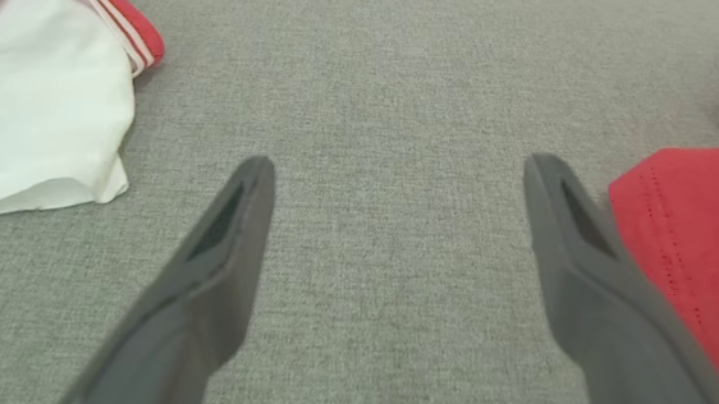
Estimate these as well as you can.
**Would you say the spot at (329,137) or the spot at (537,42) is farther from the camera?**
spot at (537,42)

**Give me the depth of the spot at (100,248). Measure in m.**
0.213

**Please compute the straight-line distance between the spot at (100,248) and the spot at (654,242). Measure in m.**
0.191

**camera to the spot at (138,326) longer than camera to the spot at (654,242)?**
No.

